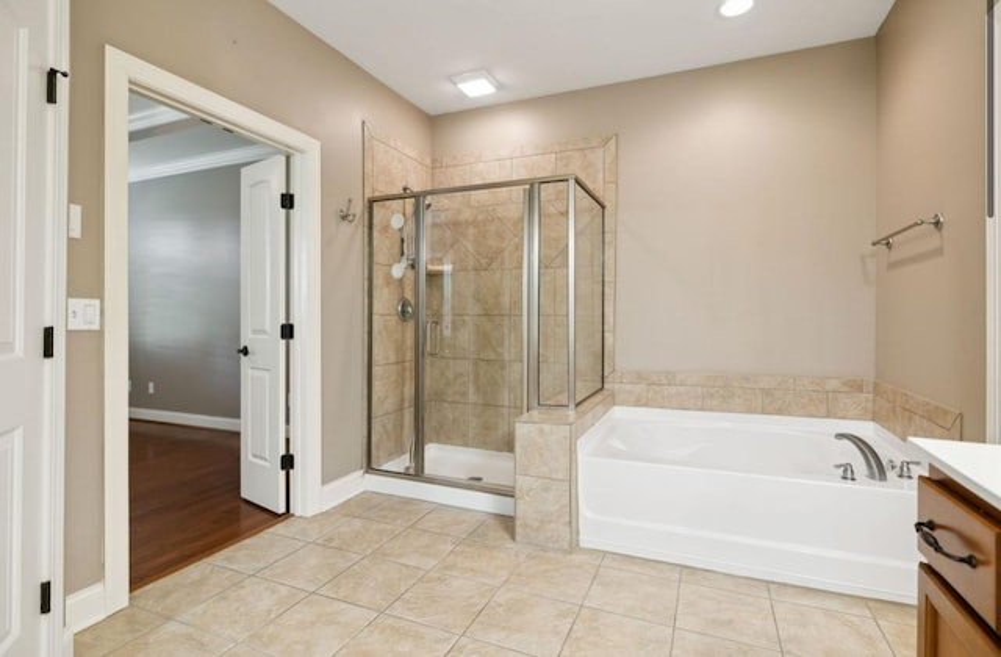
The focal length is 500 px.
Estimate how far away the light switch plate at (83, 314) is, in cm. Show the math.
Endpoints: (66, 314), (100, 314)
Physical size ≈ 12.0 cm
Apparent size = 100 − 66 = 34 px
Depth = focal length × physical size ÷ apparent size = 500 × 12.0 ÷ 34 = 176.5 cm
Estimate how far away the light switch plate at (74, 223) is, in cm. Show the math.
Endpoints: (75, 203), (75, 239)
Physical size ≈ 12.3 cm
Apparent size = 239 − 203 = 36 px
Depth = focal length × physical size ÷ apparent size = 500 × 12.3 ÷ 36 = 170.8 cm
